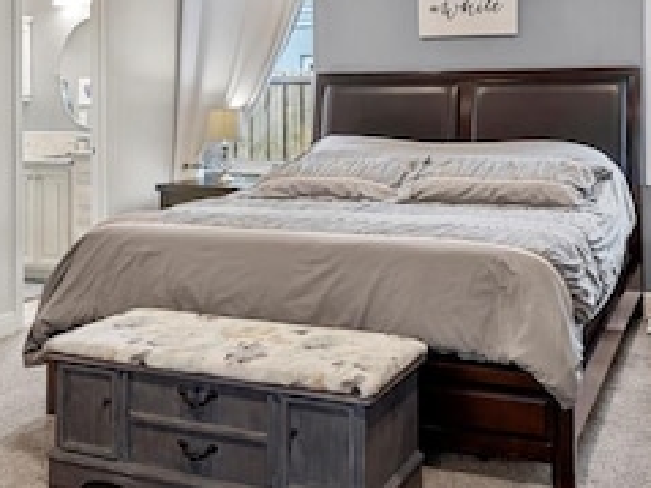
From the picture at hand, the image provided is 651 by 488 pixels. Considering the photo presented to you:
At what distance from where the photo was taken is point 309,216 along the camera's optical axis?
3.34 m

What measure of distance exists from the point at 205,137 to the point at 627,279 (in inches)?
115

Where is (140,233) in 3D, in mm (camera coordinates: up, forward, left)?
(62, 3163, 682)

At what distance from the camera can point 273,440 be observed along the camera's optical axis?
2424mm

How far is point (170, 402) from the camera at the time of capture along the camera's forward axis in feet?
8.44

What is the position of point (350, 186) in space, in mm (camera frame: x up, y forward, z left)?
(299, 4009, -139)

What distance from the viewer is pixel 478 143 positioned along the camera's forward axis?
450cm

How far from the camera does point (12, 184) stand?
178 inches

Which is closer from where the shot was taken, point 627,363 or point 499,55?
point 627,363

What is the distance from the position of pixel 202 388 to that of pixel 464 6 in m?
3.07

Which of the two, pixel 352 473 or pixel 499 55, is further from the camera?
pixel 499 55

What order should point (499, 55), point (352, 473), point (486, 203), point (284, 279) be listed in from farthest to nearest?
point (499, 55)
point (486, 203)
point (284, 279)
point (352, 473)

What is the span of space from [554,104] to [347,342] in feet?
8.03

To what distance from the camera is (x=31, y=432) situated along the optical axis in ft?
10.7

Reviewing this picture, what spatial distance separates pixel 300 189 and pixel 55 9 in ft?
10.9

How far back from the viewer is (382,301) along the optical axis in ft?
8.87

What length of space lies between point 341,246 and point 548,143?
6.36 feet

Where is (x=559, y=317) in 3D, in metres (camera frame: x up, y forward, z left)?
(-0.22, 2.48, -0.74)

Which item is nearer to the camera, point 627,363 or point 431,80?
point 627,363

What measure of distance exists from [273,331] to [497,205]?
56.1 inches

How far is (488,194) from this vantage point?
3665mm

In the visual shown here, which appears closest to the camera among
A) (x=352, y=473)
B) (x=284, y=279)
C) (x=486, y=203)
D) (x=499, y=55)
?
(x=352, y=473)

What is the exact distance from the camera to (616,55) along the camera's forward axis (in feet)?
14.1
